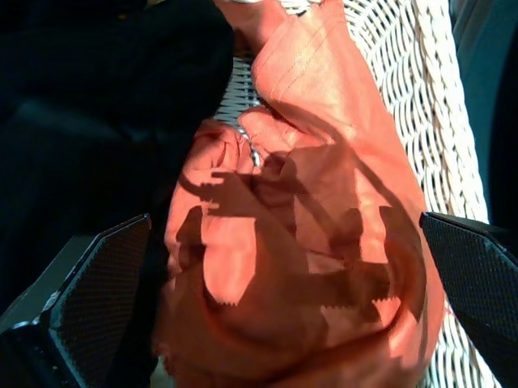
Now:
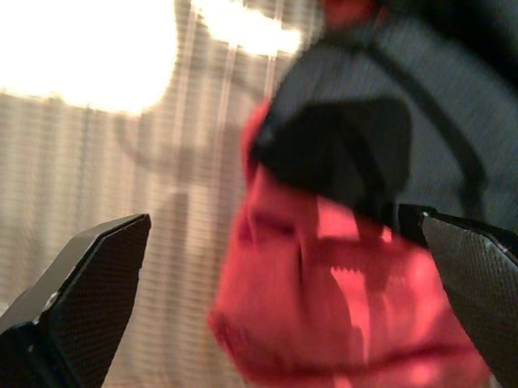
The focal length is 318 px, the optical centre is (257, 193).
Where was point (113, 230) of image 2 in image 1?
on the gripper
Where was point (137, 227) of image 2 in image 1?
on the gripper
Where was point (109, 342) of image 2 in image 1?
on the gripper
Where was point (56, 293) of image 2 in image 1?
on the gripper
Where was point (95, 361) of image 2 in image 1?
on the gripper
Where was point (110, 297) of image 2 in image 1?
on the gripper
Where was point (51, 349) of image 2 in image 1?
on the gripper
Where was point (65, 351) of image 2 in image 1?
on the gripper
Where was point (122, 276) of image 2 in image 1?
on the gripper
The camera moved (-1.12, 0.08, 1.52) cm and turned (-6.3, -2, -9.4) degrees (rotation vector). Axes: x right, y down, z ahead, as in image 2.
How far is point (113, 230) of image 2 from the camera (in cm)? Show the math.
In image 1: it moves with the camera, so can't triangulate
Estimated depth ≈ 8.6 cm
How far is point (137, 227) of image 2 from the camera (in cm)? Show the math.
In image 1: it moves with the camera, so can't triangulate
Estimated depth ≈ 9.7 cm
